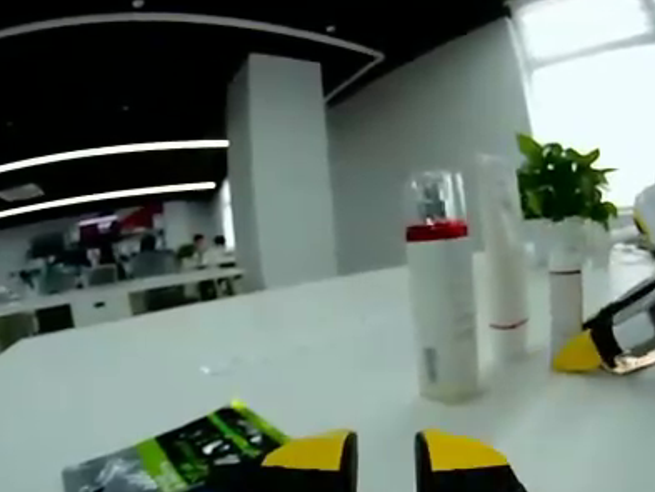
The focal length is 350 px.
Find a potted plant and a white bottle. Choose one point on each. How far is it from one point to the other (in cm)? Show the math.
Potted plant: pixel (562, 180), depth ≈ 81.7 cm
White bottle: pixel (435, 235), depth ≈ 23.5 cm
Offset in the image plane ≈ 49.2 cm
Depth offset = 81.7 - 23.5 = 58.2 cm
Total distance = √(offset in the image plane² + depth offset²) = √(49.2² + 58.2²) = 76.2 cm
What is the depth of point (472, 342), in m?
0.247
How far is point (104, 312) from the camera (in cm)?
163.3
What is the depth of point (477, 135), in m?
2.568
